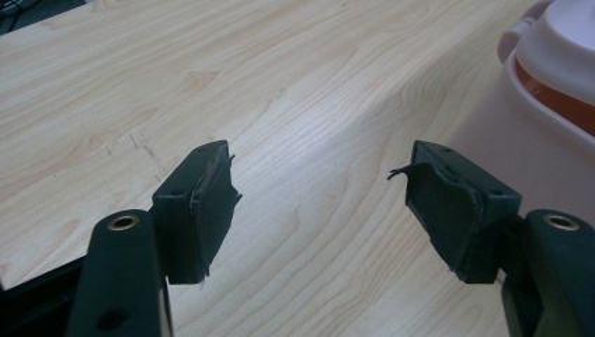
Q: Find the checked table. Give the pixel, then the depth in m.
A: can't see any checked table
Q: Locate the box and estimate the distance from the camera (m).
A: <521, 141>, 0.137 m
Q: From where this photo was taken, how far away is point <533, 190>?
A: ~0.145 m
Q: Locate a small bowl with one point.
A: no small bowl in this image
